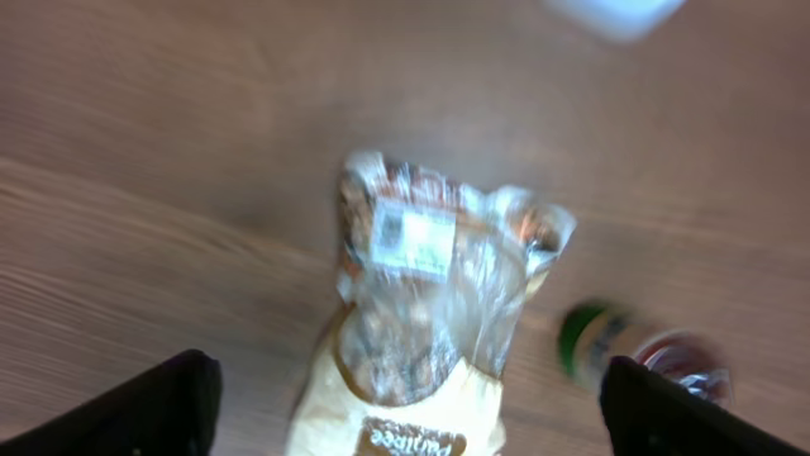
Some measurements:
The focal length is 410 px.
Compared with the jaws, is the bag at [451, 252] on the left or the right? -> It's right for the bag at [451, 252].
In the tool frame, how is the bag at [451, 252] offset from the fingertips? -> Move the gripper 2.8 centimetres to the right, 5.1 centimetres down and 14.9 centimetres forward.
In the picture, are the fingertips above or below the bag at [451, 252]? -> The fingertips appear below the bag at [451, 252] in the picture.
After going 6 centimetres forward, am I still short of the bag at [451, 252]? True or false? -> True.
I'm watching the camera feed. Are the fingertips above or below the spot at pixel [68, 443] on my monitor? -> The fingertips appear above the spot at pixel [68, 443] in the photo.
